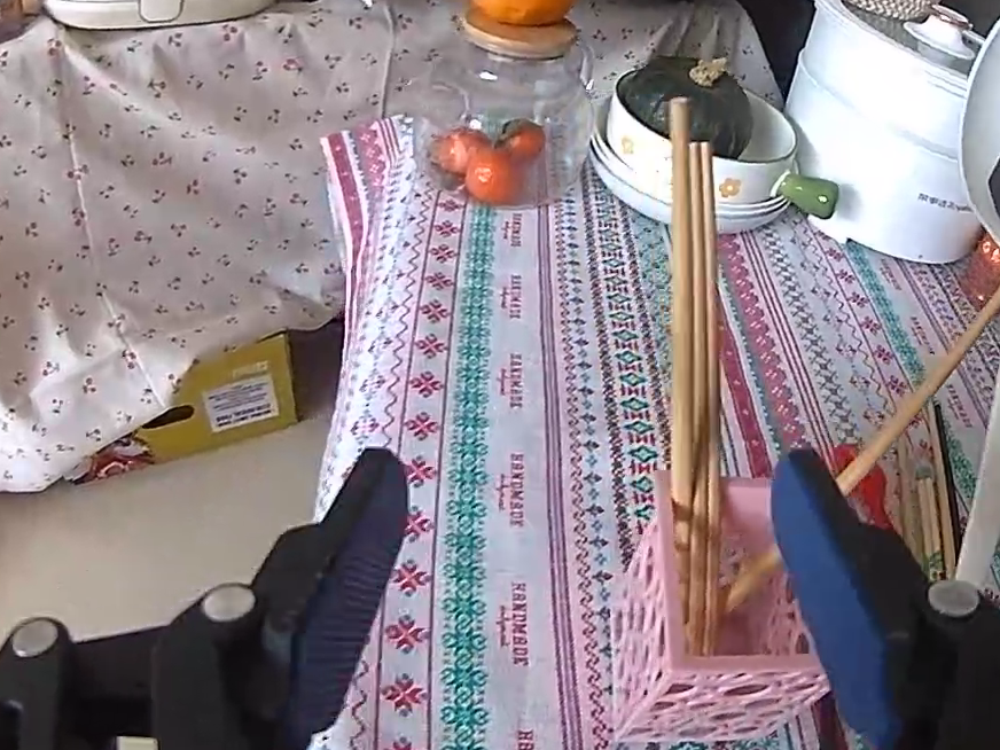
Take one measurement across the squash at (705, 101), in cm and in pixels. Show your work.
True span ~ 10.0 cm
Edges: (627, 73), (753, 118)
Apparent span = sqrt((753 - 627)**2 + (118 - 73)**2) = 134 px
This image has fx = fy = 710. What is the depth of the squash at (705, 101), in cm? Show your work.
Distance from the camera = focal length * true span / apparent span = 710 * 10.0 / 134 = 53.0 cm
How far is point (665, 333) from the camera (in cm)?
43.8
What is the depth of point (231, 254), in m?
0.596
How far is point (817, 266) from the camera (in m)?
0.534
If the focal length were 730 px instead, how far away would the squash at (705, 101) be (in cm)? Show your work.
Distance from the camera = focal length * true span / apparent span = 730 * 10.0 / 134 = 54.5 cm
